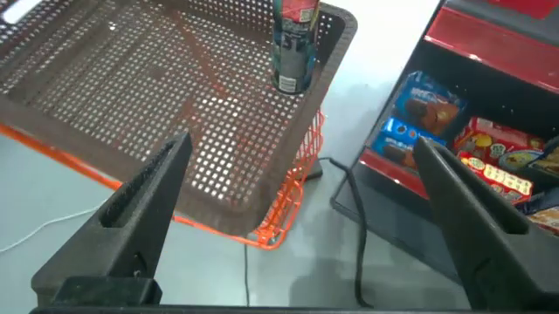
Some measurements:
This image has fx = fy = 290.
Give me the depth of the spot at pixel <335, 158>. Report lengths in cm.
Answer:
From where the picture was taken, the spot at pixel <335, 158> is about 117.3 cm away.
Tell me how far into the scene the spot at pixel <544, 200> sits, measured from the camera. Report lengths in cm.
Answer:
In this image, the depth of the spot at pixel <544, 200> is roughly 57.0 cm.
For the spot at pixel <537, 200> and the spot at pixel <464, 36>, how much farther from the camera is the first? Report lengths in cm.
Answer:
The difference in camera distance, the spot at pixel <537, 200> minus the spot at pixel <464, 36>, is 22.5 cm.
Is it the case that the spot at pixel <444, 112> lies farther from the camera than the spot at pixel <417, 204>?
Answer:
no
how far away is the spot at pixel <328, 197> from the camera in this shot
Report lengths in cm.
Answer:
From the viewpoint of this photo, the spot at pixel <328, 197> is 111.2 cm away.
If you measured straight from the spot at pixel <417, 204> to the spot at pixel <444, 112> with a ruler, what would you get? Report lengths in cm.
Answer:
The spot at pixel <444, 112> lies at a distance from the spot at pixel <417, 204> of about 48.7 cm.
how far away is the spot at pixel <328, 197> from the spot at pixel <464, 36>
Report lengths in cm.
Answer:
The spot at pixel <464, 36> and the spot at pixel <328, 197> are 80.9 cm apart.
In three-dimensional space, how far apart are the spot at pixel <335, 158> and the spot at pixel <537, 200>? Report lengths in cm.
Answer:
Going straight from the spot at pixel <335, 158> to the spot at pixel <537, 200> covers 66.3 cm.
